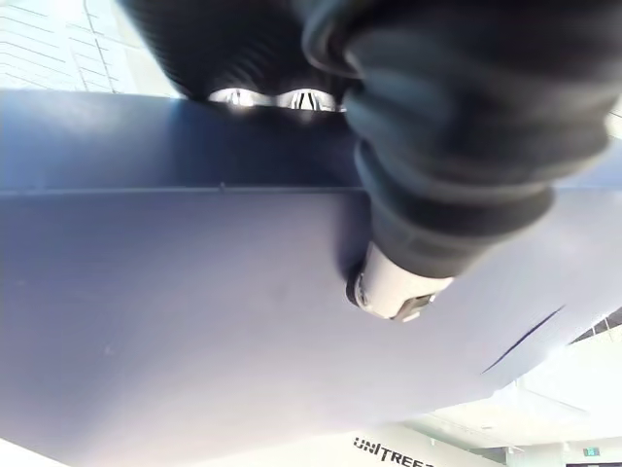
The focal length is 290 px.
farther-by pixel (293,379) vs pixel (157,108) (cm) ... 5.0
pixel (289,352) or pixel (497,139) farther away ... pixel (289,352)
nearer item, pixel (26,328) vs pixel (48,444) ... pixel (26,328)
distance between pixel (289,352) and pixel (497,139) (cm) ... 8.4
